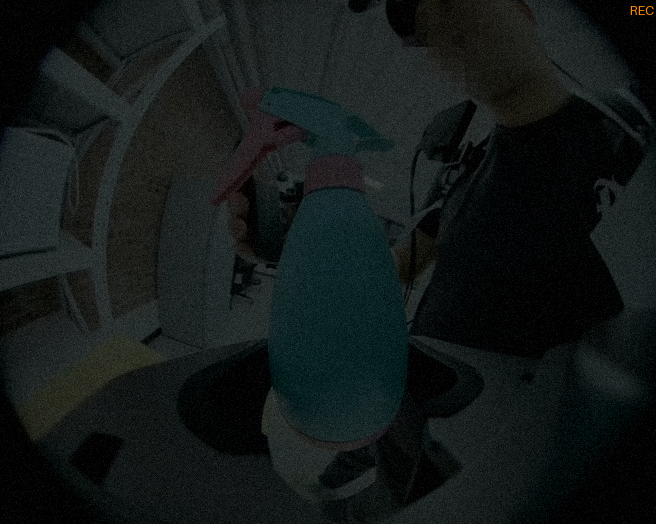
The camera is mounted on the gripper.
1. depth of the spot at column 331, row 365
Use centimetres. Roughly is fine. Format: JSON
{"result_cm": 6}
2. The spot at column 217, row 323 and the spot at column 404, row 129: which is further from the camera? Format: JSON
{"result": "spot at column 404, row 129"}
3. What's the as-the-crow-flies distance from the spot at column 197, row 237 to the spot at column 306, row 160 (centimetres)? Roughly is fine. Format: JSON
{"result_cm": 296}
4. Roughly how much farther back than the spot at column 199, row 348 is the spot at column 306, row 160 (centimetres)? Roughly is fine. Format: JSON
{"result_cm": 194}
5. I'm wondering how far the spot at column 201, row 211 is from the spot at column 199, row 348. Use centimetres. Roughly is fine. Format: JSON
{"result_cm": 124}
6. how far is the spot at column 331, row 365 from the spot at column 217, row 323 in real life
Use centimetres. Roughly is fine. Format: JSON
{"result_cm": 183}
